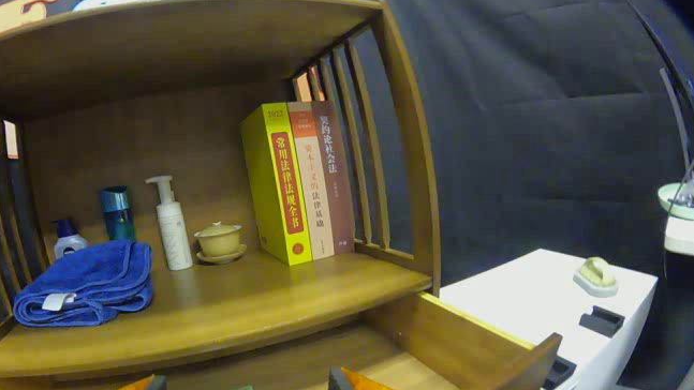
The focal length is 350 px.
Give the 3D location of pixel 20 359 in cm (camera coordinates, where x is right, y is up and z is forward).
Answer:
(-33.7, -19.7, 21.1)

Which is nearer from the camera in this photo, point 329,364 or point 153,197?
point 329,364

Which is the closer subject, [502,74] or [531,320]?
[531,320]

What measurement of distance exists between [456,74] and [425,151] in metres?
1.29

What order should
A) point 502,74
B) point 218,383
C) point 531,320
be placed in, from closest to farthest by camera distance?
point 218,383
point 531,320
point 502,74

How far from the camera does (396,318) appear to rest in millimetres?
478

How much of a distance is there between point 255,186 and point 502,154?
1170 mm

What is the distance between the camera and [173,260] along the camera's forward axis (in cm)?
59.0

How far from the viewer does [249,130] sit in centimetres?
63.5

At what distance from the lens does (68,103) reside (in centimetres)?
48.9

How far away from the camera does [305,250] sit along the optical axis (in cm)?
57.0

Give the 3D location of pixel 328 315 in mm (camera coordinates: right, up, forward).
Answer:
(-15, -149, 362)

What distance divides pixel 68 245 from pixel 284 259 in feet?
1.32

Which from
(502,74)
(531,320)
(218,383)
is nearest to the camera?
(218,383)

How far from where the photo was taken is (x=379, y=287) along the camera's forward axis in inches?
16.73

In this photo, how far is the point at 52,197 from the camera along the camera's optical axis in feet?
1.66

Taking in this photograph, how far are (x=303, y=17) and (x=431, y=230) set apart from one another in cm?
36.2

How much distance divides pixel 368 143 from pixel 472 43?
1309 millimetres

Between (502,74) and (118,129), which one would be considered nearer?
(118,129)

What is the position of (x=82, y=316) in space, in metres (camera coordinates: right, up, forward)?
(-0.321, -0.169, 0.318)

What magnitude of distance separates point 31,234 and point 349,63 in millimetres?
656

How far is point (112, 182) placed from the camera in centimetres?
57.2

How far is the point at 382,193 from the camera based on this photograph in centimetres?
53.5
